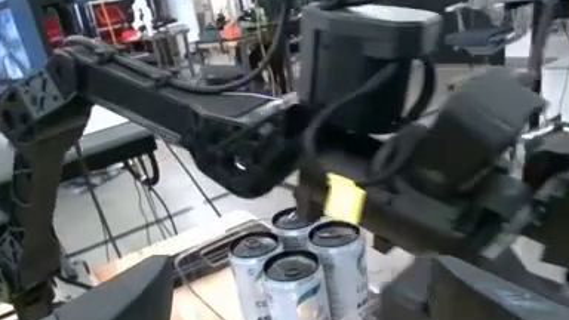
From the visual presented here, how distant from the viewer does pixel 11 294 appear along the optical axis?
23.71 inches

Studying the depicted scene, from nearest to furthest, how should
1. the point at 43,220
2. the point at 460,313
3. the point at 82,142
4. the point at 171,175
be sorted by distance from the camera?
the point at 460,313 → the point at 43,220 → the point at 82,142 → the point at 171,175

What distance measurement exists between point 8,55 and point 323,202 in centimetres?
110.0

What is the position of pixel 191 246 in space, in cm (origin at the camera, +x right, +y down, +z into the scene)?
(-16.9, 15.8, 86.0)

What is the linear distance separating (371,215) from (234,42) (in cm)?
475.1

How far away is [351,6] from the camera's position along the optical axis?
0.983ft

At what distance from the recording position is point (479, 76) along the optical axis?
0.829ft

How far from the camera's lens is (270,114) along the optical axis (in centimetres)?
31.7

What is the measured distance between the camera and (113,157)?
118.9cm

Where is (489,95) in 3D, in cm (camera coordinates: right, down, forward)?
(10.0, -3.1, 24.5)

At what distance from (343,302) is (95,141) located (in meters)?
0.89

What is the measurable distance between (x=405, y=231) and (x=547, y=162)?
0.10 m

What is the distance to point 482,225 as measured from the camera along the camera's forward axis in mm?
256

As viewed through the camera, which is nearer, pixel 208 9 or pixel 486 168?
pixel 486 168

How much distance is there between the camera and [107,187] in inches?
143.54

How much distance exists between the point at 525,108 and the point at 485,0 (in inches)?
207.02

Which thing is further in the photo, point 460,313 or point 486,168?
point 486,168

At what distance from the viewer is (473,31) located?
5.19 metres

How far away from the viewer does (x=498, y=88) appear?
24.9 cm

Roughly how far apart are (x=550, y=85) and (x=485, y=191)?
148.07 inches

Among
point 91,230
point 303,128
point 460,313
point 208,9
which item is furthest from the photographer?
point 208,9

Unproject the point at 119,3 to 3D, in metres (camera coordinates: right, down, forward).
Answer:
(-1.565, -1.469, 4.567)
